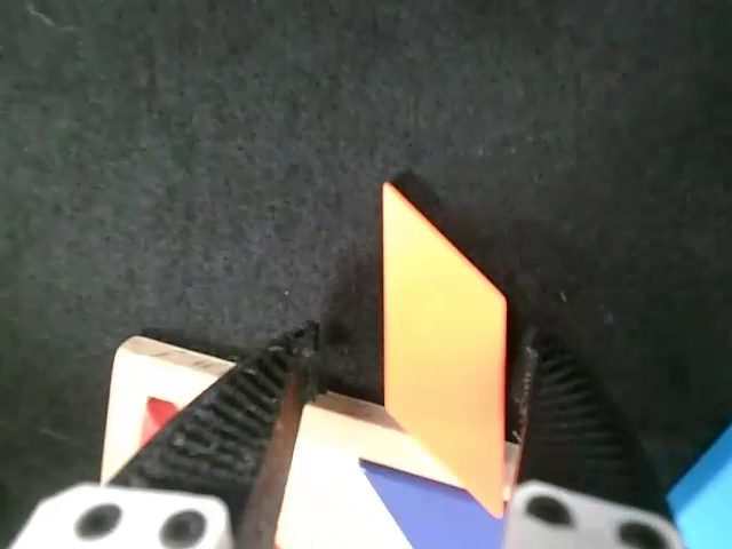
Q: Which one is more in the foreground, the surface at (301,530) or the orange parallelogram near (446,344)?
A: the orange parallelogram near (446,344)
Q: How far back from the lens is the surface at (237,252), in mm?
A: approx. 123 mm
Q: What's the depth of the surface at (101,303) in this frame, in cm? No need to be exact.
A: approx. 13 cm
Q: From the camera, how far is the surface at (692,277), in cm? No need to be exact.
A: approx. 11 cm
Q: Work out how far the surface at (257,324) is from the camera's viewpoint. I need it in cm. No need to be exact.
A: approx. 13 cm
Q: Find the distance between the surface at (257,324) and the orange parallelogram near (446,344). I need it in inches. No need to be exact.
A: approx. 2 in
